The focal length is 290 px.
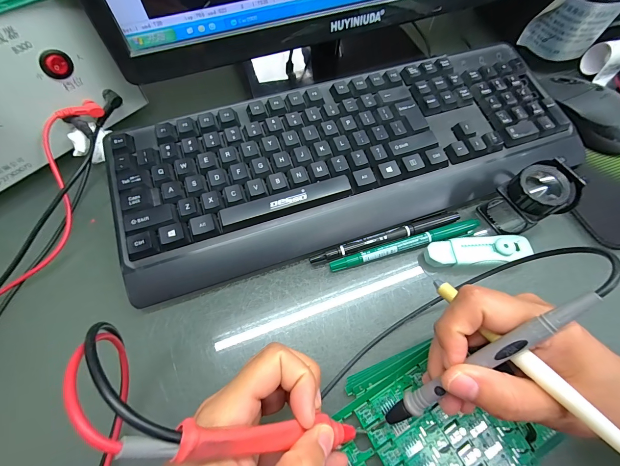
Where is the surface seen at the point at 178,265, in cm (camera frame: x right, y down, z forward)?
(-10.5, 2.6, 22.8)

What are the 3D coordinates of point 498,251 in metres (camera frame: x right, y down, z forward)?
(0.158, 0.015, 0.239)

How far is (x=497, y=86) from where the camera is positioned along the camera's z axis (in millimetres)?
297

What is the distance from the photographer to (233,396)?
0.140 meters

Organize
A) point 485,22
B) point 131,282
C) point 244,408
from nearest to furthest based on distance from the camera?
point 244,408
point 131,282
point 485,22

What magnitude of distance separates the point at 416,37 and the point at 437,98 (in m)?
0.160

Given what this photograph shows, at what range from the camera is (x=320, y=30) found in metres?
0.277

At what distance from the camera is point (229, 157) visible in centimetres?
25.1

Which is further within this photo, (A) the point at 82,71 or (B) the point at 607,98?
(B) the point at 607,98

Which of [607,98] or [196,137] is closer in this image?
[196,137]

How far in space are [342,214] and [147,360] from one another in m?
0.192

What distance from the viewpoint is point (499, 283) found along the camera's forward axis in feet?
0.816

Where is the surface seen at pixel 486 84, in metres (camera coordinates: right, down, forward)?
(0.183, -0.154, 0.297)

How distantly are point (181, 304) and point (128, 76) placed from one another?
205mm

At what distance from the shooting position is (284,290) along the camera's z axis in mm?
237

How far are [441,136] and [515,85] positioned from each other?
0.110m

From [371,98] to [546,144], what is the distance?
0.596 ft

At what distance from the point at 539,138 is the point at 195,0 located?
520 millimetres

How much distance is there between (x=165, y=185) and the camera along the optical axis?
239 mm

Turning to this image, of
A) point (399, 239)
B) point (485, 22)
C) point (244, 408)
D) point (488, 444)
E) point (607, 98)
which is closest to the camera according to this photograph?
point (244, 408)

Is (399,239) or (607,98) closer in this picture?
(399,239)

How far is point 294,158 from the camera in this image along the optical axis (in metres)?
0.254

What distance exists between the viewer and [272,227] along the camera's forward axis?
0.783 feet
